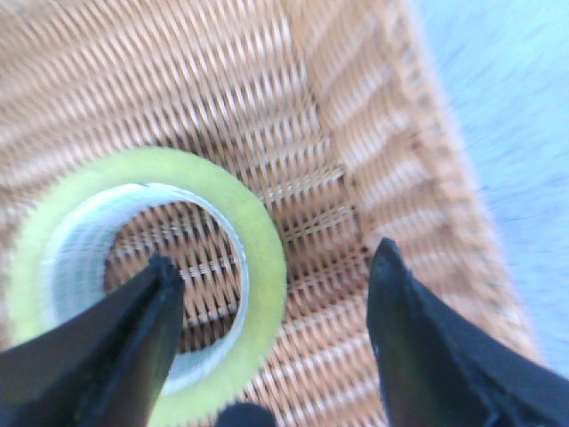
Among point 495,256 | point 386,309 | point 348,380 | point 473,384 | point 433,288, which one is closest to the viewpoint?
point 473,384

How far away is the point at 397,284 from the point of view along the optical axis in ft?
0.331

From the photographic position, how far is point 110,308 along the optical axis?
0.084 metres

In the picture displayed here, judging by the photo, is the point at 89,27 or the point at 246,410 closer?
the point at 246,410

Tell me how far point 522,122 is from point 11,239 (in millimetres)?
290

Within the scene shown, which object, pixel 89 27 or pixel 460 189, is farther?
pixel 89 27

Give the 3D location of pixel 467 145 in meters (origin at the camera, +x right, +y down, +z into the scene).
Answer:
(0.106, -0.028, 0.255)

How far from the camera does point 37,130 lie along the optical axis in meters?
0.236

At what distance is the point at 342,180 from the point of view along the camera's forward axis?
232 mm

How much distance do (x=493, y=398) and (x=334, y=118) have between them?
0.571 feet

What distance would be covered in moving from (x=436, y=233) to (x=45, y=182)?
0.199 meters

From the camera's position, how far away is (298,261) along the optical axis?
0.769 feet

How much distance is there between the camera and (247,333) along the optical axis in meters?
0.183

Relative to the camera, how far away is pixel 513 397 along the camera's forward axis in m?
0.063

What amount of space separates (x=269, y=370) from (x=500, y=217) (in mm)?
155

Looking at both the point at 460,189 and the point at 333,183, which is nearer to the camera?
the point at 460,189

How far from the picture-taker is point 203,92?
0.239 meters

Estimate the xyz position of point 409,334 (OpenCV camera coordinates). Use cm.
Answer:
(2.6, 3.0, 9.3)

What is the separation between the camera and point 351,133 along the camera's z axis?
0.713 feet

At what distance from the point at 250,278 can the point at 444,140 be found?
98mm

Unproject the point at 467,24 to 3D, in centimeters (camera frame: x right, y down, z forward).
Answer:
(10.8, -10.1, 26.2)

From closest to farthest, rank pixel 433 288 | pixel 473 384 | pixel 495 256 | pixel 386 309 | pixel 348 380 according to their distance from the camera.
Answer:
pixel 473 384, pixel 386 309, pixel 495 256, pixel 433 288, pixel 348 380

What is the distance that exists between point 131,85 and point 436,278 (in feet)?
0.604
